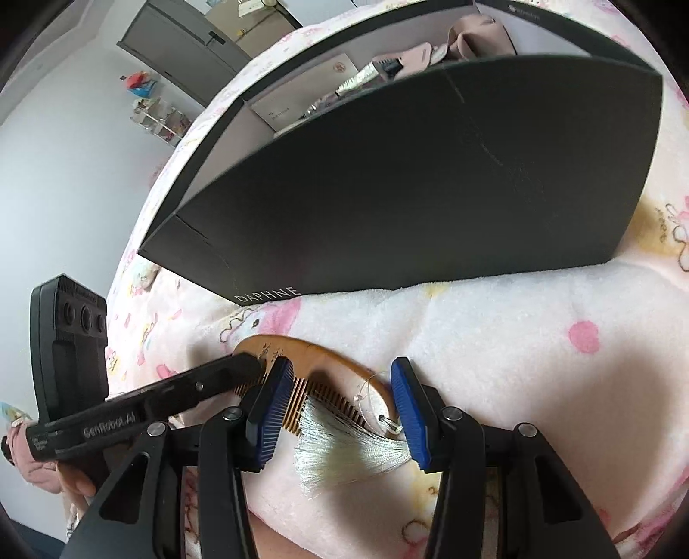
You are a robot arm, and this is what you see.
Input: Please determine how far apart the pale tassel at pixel (344, 447) and the box at pixel (430, 181) are. I need it in mm. Number only.
Output: 114
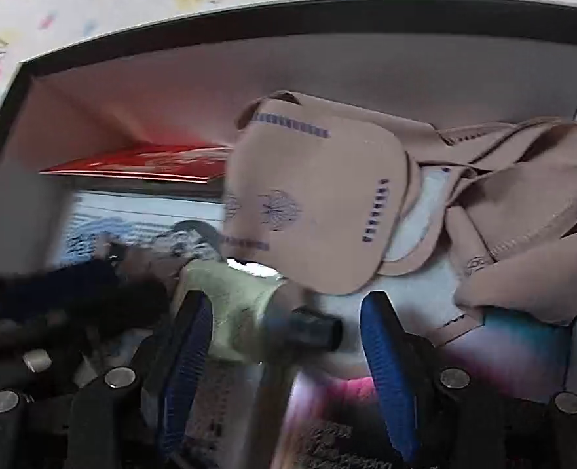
Input: Please determine how far apart the surface at (114, 97) and the small bottle at pixel (242, 306) are. I need it in mm. Number only.
Output: 148
